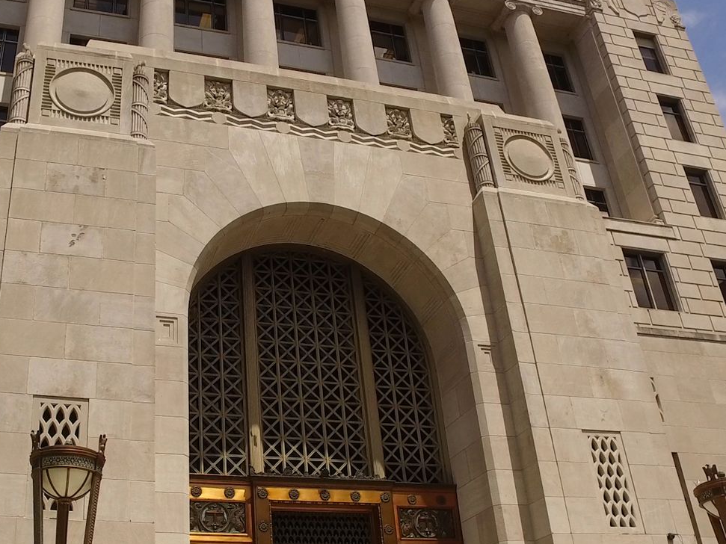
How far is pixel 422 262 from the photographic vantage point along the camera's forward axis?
1671 centimetres

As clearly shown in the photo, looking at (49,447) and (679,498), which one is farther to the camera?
(679,498)

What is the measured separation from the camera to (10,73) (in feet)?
83.6

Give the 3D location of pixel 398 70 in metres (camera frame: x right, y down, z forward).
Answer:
(1.22, -7.77, 32.48)

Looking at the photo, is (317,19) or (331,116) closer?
(331,116)

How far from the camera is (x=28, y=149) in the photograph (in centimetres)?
1354

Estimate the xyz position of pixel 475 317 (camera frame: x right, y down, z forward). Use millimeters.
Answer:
(2124, 899, 16392)

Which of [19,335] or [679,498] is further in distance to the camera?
[679,498]

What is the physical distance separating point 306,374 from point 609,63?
74.9ft

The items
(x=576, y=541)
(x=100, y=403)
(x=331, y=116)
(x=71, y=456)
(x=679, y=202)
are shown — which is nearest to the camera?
(x=71, y=456)

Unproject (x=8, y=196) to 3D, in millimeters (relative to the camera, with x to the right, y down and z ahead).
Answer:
(-5973, -1303, 13048)

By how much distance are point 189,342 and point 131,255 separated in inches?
117

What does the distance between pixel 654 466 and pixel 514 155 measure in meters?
7.05

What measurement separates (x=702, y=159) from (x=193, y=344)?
23775mm

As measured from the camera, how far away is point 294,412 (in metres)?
15.8

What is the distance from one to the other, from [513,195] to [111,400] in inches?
381

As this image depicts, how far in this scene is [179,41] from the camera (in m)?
29.3

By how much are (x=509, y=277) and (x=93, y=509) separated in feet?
32.2

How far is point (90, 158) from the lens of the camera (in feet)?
45.7

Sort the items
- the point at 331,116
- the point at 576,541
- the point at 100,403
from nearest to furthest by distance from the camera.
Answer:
1. the point at 100,403
2. the point at 576,541
3. the point at 331,116

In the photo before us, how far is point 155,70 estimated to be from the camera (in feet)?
53.2

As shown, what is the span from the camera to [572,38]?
1432 inches

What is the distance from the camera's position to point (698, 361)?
20.5 metres
